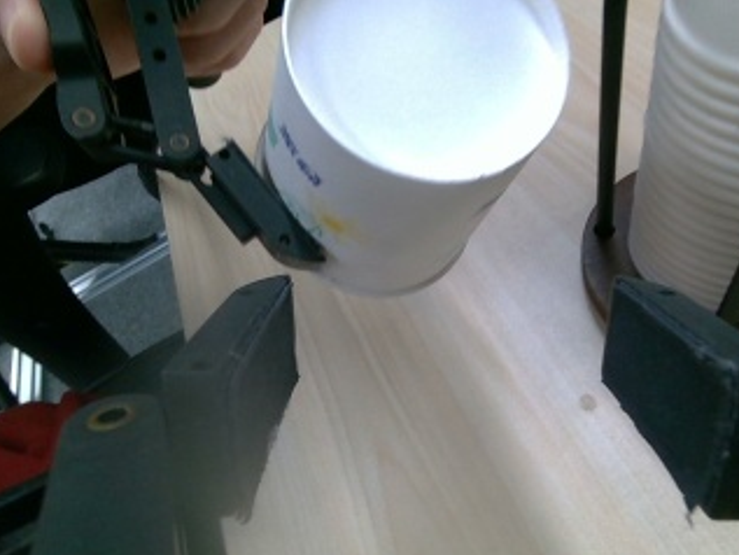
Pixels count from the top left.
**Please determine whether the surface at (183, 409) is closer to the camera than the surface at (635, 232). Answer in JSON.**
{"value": true}

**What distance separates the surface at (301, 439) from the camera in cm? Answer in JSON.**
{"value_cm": 21.7}

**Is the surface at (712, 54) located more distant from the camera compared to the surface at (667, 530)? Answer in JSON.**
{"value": false}

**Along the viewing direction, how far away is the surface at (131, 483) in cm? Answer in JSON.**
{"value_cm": 5.4}

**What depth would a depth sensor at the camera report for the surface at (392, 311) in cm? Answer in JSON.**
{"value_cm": 23.7}

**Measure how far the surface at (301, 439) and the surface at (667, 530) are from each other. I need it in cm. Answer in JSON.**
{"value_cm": 13.9}

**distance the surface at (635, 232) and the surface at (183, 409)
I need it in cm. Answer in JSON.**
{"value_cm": 17.7}

